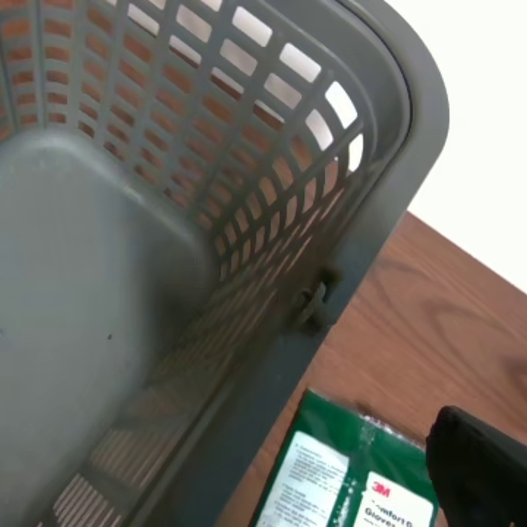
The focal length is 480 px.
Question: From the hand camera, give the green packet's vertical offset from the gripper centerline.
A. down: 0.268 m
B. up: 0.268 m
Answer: A

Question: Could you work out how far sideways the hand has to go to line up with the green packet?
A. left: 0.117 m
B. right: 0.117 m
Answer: B

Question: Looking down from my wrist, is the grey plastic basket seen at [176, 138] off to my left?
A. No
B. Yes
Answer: B

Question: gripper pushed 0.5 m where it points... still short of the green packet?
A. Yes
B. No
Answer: B

